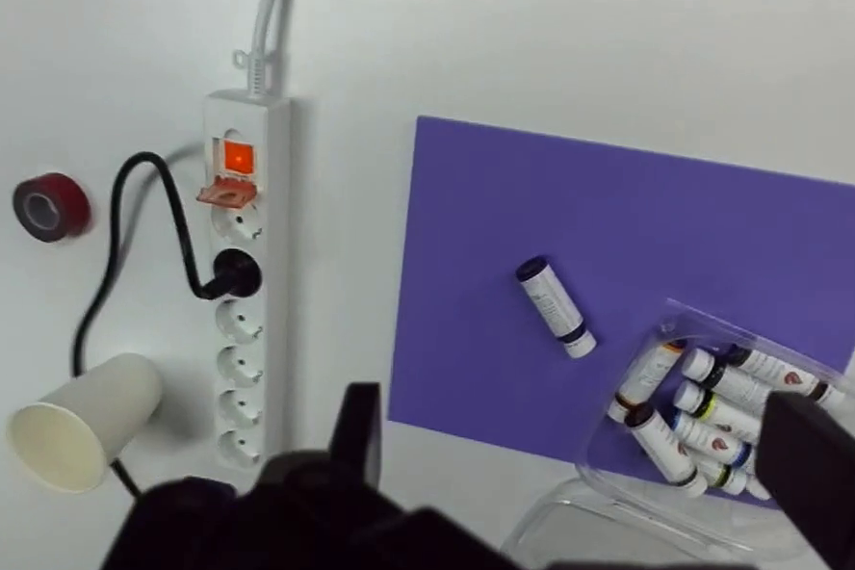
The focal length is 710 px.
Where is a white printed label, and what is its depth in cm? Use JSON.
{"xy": [765, 368], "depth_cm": 48.5}
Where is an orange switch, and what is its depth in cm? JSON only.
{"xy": [239, 153], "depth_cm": 49.7}
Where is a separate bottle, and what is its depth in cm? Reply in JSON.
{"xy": [654, 435], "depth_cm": 50.2}
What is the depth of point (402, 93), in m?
0.484
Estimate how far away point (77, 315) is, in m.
0.635
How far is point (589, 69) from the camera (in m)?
0.451
